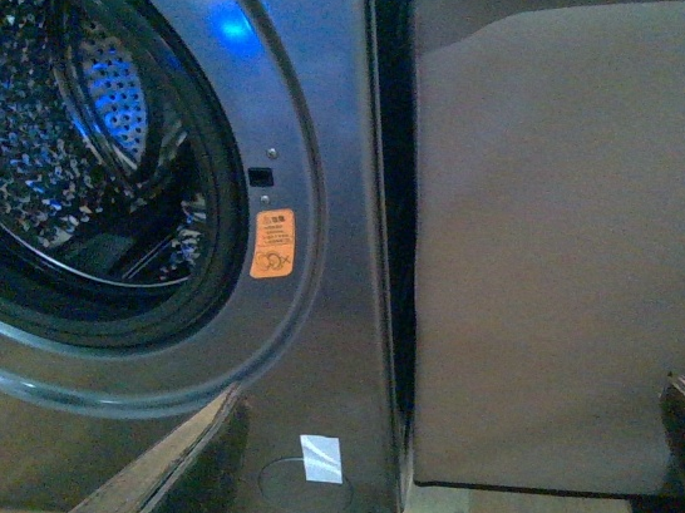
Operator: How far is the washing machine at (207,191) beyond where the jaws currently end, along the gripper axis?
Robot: 29.8 centimetres.
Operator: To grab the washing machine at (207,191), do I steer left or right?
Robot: Left.
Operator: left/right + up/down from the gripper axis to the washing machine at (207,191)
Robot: Left: 16.2 centimetres and down: 6.8 centimetres.
